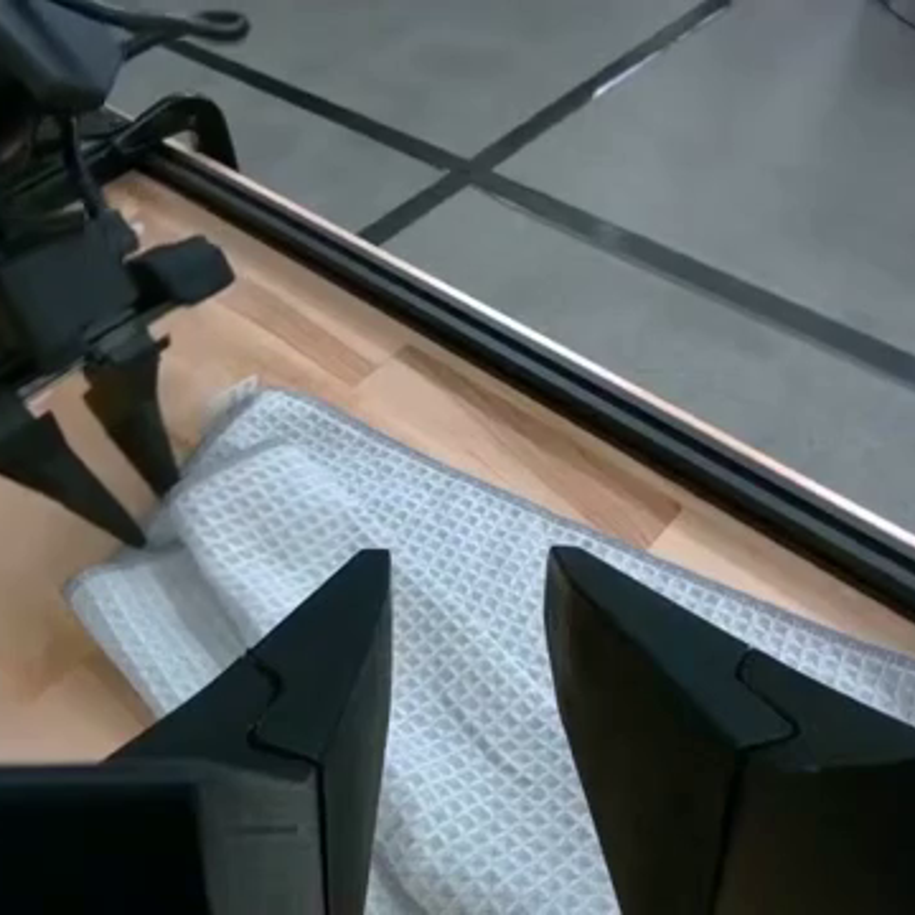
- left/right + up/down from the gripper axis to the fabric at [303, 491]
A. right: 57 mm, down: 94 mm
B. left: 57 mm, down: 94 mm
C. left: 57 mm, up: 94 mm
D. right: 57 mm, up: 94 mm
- B
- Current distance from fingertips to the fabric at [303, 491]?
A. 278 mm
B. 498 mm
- A
